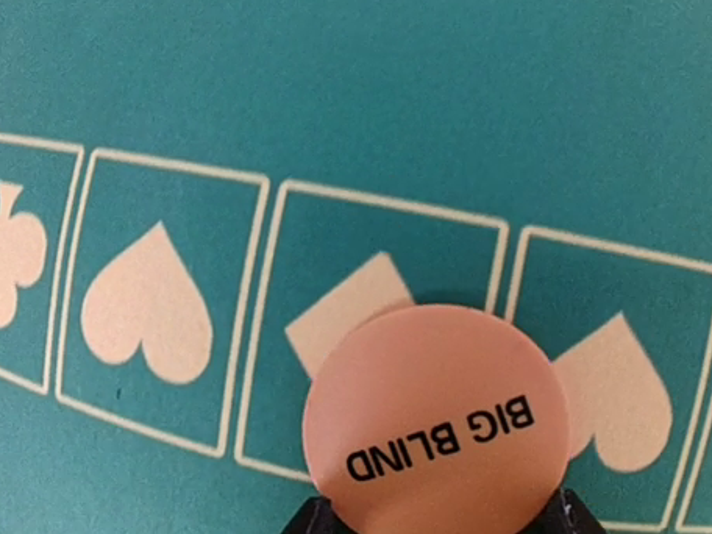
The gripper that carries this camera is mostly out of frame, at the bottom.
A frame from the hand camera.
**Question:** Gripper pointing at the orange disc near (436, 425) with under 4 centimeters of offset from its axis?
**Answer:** yes

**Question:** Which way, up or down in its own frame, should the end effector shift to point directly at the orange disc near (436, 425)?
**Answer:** up

